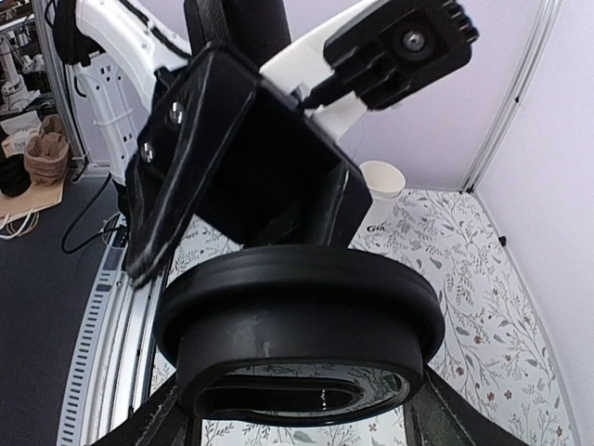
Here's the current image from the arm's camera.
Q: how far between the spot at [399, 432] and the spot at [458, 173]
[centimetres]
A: 66.6 centimetres.
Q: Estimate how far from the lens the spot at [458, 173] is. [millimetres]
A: 782 millimetres.
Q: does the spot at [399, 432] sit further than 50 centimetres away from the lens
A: Nope.
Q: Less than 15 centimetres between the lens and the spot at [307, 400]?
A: Yep.
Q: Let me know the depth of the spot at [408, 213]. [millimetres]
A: 668 millimetres.
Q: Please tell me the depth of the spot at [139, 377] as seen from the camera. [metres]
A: 0.375 metres.
